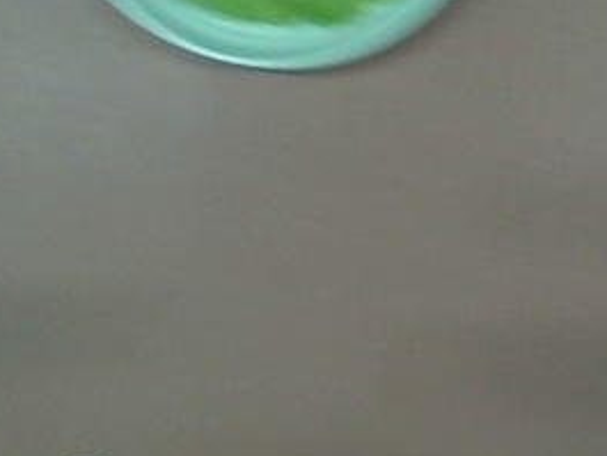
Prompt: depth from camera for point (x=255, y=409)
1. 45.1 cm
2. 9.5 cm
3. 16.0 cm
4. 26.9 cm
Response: 1.

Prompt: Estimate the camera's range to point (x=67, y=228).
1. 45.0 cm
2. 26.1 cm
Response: 1.

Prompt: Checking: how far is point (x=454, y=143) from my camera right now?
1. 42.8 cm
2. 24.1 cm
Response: 1.

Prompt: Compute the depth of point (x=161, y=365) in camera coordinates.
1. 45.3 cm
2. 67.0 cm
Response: 1.

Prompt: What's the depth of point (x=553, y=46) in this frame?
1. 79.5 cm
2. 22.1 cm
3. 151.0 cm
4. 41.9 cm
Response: 4.

